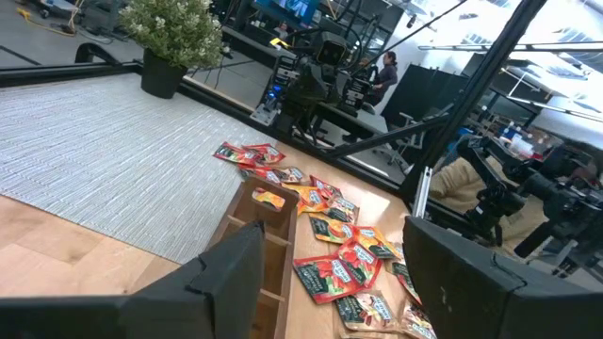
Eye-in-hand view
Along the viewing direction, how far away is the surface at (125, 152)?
I'd estimate 16.0 in.
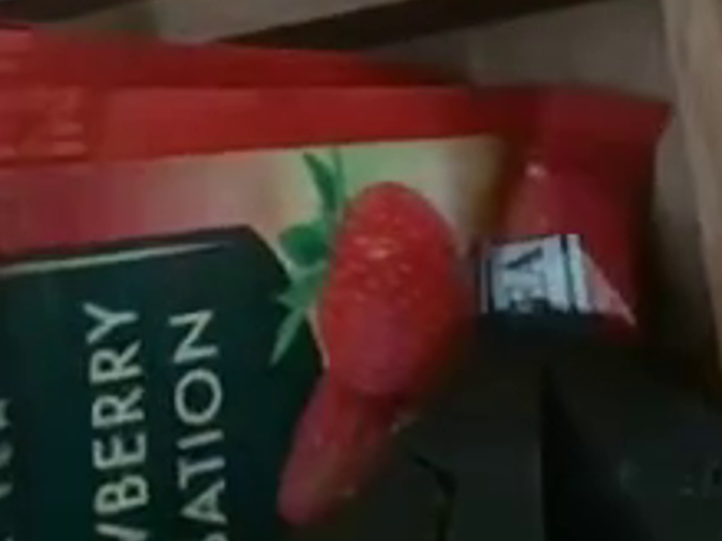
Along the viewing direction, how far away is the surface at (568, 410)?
I'd estimate 3.3 in.
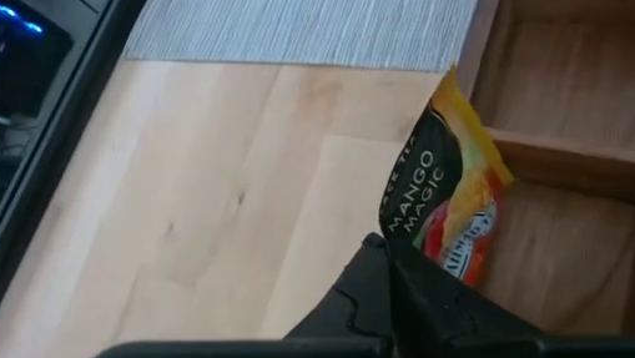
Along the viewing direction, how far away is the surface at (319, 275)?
I'd estimate 7.7 in.
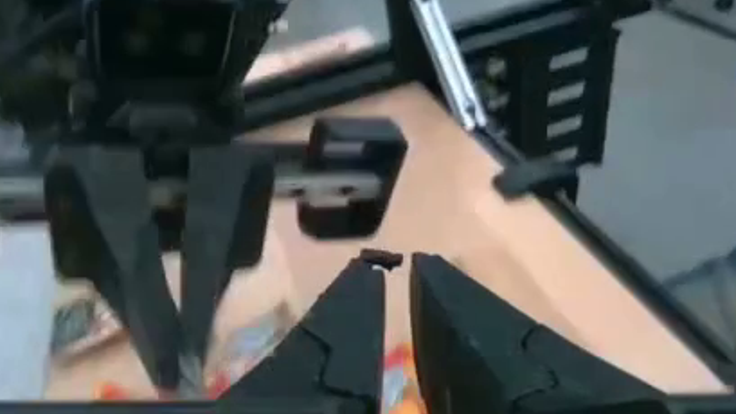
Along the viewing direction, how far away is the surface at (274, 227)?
I'd estimate 17.6 in.
